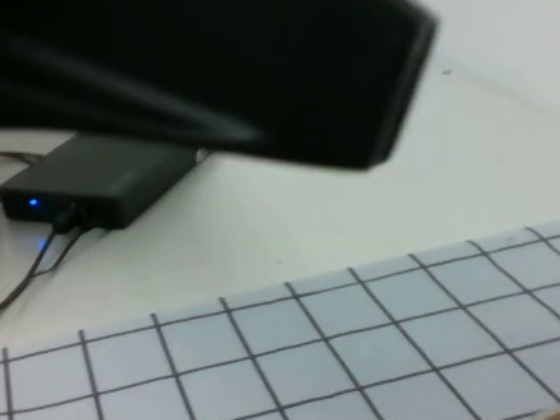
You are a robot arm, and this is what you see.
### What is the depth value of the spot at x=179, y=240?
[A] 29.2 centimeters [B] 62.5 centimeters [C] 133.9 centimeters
[B]

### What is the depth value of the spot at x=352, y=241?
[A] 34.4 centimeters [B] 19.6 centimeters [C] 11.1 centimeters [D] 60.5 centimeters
[D]

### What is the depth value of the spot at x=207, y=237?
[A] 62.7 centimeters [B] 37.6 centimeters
[A]

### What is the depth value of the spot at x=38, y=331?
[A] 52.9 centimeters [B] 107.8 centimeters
[A]

